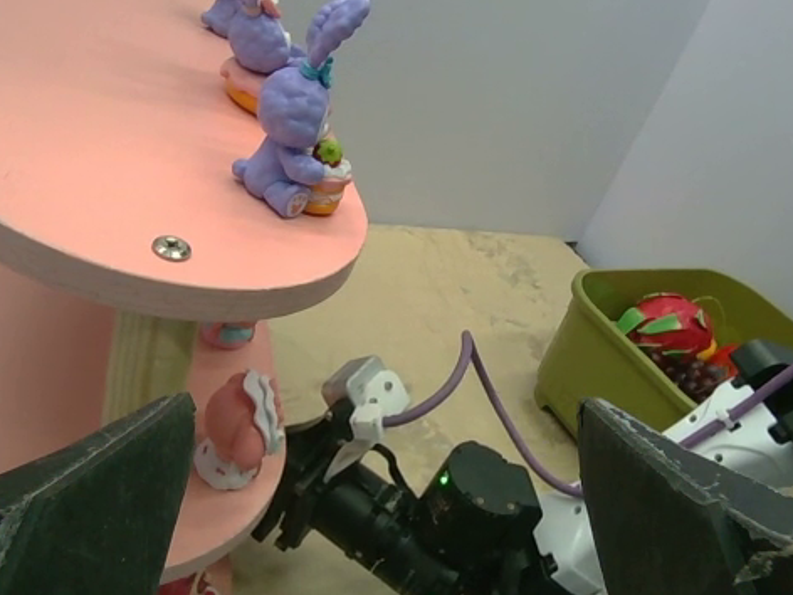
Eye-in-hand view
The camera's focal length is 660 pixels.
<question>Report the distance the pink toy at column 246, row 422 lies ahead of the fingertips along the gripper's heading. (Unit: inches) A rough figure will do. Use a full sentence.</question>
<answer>Looking down the gripper's axis, the fingertips are behind the pink toy at column 246, row 422 by 4 in.</answer>
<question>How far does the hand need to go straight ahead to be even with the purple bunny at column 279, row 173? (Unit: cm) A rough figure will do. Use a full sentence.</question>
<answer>The fingertips would draw even with the purple bunny at column 279, row 173 after a forward move of 14 cm.</answer>
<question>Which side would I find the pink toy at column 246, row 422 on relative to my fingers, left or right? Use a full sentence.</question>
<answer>Measured against the claw, the pink toy at column 246, row 422 lies left.</answer>
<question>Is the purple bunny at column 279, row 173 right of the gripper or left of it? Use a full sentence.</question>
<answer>To line up with the purple bunny at column 279, row 173, the gripper must shift left.</answer>
